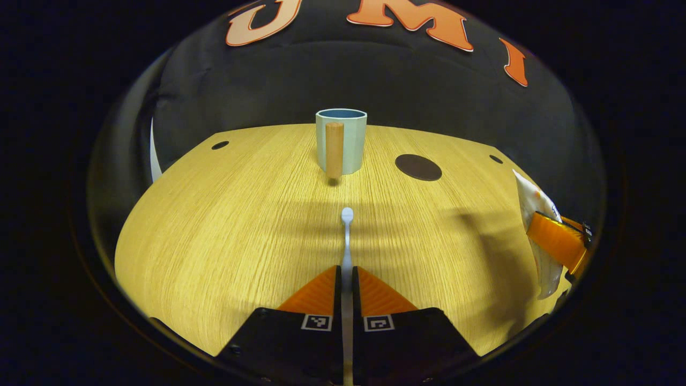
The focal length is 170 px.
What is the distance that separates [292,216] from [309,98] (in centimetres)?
41.1

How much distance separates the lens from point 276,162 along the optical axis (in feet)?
1.111

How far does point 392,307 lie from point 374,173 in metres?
0.269

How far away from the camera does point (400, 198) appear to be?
0.261 meters

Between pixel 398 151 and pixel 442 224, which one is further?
pixel 398 151

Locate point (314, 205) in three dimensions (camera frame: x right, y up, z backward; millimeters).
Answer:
(-42, -13, -246)

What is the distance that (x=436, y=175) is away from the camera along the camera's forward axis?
0.314 metres

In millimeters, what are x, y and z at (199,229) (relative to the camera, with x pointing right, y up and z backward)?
(-229, -58, -196)

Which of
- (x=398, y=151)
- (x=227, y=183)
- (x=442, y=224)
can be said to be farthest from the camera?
(x=398, y=151)

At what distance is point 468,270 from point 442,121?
0.519 m

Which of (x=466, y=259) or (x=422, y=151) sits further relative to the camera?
(x=422, y=151)

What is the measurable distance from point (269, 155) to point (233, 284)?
1.032 feet

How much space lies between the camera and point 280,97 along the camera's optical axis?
0.413m

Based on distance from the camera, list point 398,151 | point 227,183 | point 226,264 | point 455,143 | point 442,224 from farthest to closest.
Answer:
1. point 455,143
2. point 398,151
3. point 227,183
4. point 442,224
5. point 226,264

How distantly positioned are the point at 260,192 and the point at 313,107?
35.5 cm

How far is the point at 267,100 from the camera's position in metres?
0.418

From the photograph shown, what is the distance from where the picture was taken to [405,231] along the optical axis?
0.696ft

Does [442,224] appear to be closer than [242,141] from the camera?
Yes

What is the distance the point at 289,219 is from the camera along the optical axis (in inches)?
8.81

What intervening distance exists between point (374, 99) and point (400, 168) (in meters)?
0.276

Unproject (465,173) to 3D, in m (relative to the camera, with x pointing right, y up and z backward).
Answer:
(0.288, 0.062, -0.326)

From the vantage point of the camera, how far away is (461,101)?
14.36 inches

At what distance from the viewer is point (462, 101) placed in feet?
1.184
